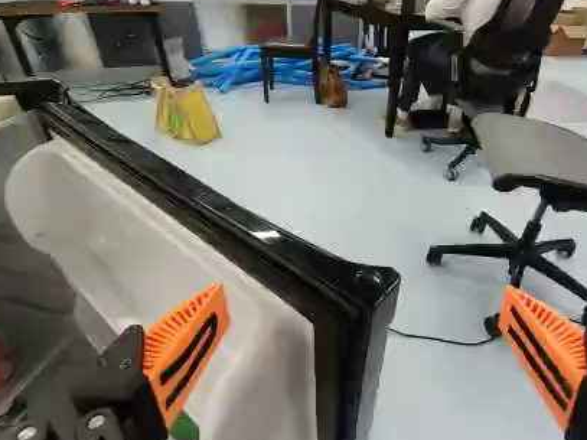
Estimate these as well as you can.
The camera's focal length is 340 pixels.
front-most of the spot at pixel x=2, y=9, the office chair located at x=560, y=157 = office chair located at x=560, y=157
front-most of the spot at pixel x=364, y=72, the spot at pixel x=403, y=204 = spot at pixel x=403, y=204
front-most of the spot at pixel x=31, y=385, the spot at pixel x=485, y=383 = spot at pixel x=31, y=385
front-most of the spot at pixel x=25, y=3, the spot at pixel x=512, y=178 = spot at pixel x=512, y=178
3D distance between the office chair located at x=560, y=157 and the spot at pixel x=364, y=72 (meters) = 2.96
